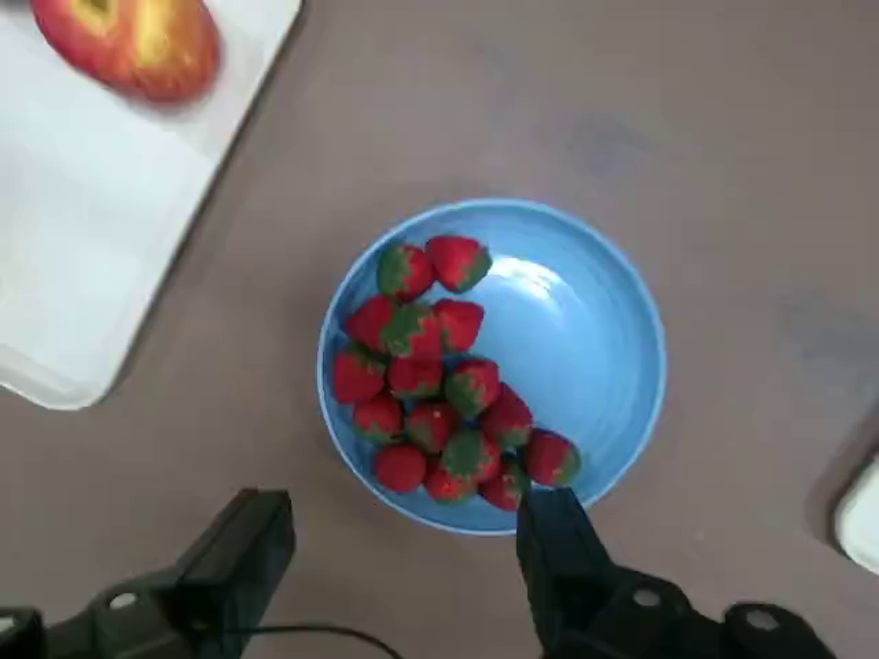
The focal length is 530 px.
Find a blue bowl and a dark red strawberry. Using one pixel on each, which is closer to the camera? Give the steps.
Blue bowl: pixel (572, 326), depth ≈ 32.0 cm
Dark red strawberry: pixel (462, 261), depth ≈ 28.4 cm
Comparison: 28.4 < 32.0
Closer to the camera: dark red strawberry
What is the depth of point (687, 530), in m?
0.35
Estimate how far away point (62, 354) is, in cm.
32.5
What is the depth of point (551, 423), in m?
0.33
